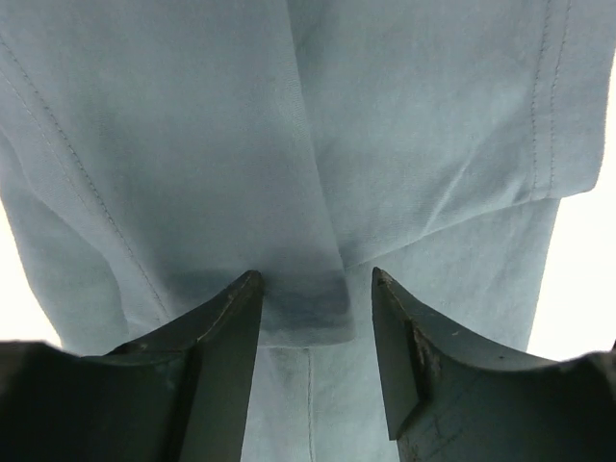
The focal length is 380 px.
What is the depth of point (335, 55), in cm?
13.2
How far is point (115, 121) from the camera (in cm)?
13.0
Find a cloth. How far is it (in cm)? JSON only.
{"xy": [191, 143], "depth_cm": 13.3}
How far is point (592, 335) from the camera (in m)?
0.180
